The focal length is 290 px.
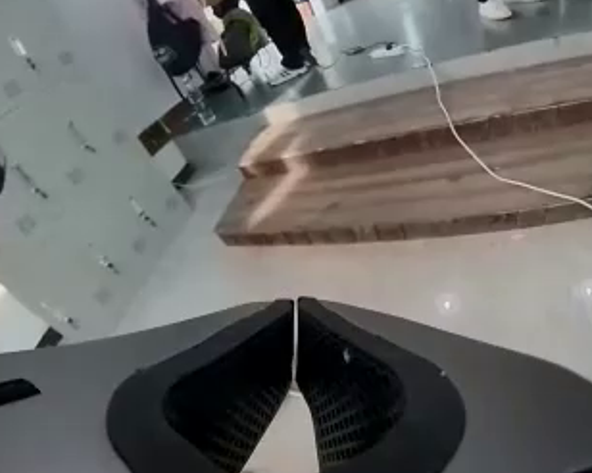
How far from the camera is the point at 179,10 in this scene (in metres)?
1.277

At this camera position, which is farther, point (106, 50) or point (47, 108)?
point (106, 50)

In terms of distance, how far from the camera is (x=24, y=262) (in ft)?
2.711

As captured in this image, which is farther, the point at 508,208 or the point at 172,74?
the point at 172,74

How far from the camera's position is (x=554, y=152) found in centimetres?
67.0

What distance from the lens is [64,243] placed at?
94.5cm

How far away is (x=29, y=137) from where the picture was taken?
759 millimetres

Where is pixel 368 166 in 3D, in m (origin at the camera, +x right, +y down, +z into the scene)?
(0.257, -0.241, 0.992)

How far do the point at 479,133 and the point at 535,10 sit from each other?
0.897m

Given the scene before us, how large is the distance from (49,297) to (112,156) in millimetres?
606

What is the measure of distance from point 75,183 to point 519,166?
1509 mm

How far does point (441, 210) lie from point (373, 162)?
12.79 inches

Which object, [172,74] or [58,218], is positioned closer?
[58,218]

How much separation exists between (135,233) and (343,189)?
0.912 m

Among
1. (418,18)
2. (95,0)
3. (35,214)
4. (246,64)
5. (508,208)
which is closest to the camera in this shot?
(508,208)

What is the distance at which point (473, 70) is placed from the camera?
0.891 meters

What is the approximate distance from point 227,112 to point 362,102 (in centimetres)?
78.9

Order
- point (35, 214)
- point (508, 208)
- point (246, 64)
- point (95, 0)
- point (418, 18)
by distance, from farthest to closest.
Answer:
point (246, 64), point (418, 18), point (95, 0), point (35, 214), point (508, 208)

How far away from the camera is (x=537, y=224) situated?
26.21 inches

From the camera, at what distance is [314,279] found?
35.97 inches

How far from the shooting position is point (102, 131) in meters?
0.987

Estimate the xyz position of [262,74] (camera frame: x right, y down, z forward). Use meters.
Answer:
(-0.224, -1.063, 1.707)

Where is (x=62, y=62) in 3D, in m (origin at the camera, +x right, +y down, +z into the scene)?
(-0.895, -0.604, 0.779)
